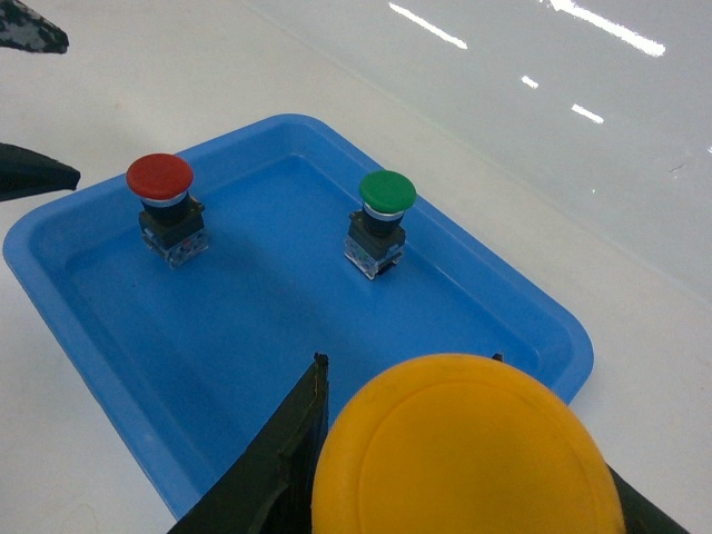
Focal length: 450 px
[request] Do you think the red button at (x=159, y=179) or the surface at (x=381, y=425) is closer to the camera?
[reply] the surface at (x=381, y=425)
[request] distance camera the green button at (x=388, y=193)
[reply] roughly 0.291 m
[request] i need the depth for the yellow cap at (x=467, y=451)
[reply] roughly 0.063 m
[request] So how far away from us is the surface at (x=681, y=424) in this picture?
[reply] roughly 0.308 m
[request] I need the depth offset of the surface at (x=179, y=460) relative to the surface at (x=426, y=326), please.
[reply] roughly -0.102 m
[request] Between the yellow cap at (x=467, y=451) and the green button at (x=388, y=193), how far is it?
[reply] roughly 0.242 m
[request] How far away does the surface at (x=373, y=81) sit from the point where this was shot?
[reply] roughly 0.537 m
